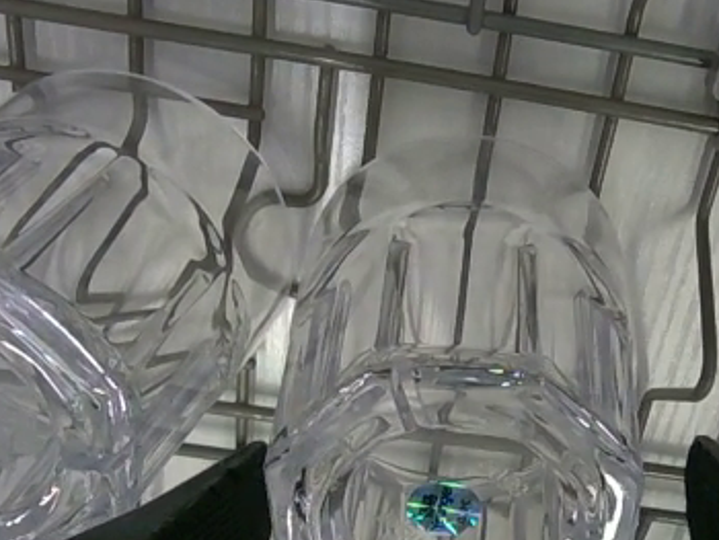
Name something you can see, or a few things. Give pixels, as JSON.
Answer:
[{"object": "clear rack cup", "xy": [455, 374]}]

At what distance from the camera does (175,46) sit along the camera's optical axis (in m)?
0.206

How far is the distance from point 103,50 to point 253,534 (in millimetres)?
130

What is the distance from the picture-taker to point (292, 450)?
0.132 m

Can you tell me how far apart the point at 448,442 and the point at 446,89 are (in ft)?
0.334

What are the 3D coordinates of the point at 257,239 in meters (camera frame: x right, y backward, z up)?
(-0.026, -0.221, 0.008)

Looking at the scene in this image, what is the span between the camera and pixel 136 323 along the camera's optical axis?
0.476 feet

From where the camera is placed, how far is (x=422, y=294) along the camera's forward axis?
138 millimetres

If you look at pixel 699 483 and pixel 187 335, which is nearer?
pixel 699 483

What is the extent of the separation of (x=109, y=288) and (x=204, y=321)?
2.6cm

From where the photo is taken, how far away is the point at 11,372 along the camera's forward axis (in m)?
0.137

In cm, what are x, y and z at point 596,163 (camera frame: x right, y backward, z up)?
(6.0, -20.0, 2.7)

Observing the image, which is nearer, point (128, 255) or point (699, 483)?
point (699, 483)

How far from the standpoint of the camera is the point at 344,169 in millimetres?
212

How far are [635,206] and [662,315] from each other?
3.2cm

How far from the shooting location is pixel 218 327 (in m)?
0.174

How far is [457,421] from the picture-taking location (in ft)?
0.415

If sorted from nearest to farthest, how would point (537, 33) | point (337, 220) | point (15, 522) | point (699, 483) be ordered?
point (699, 483) → point (15, 522) → point (537, 33) → point (337, 220)
